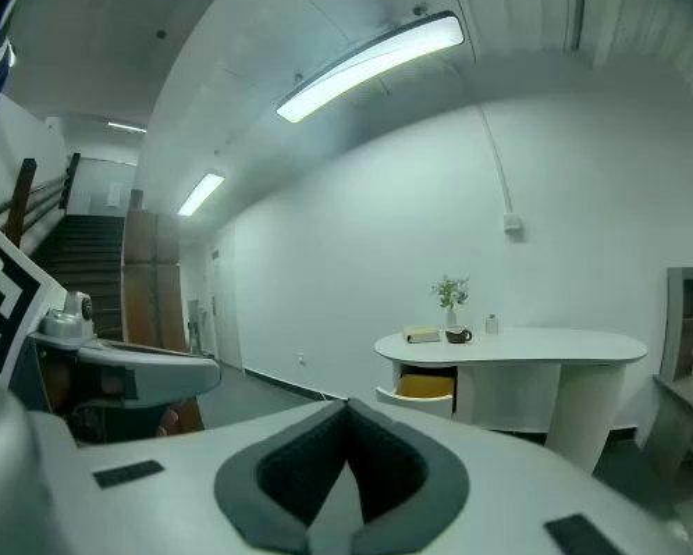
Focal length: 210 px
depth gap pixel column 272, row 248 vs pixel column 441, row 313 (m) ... 1.0
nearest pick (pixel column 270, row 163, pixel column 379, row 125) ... pixel column 379, row 125
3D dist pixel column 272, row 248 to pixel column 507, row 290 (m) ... 2.1
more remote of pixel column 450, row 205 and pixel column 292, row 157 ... pixel column 292, row 157
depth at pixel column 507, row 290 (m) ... 1.0
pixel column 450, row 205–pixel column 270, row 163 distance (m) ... 2.1
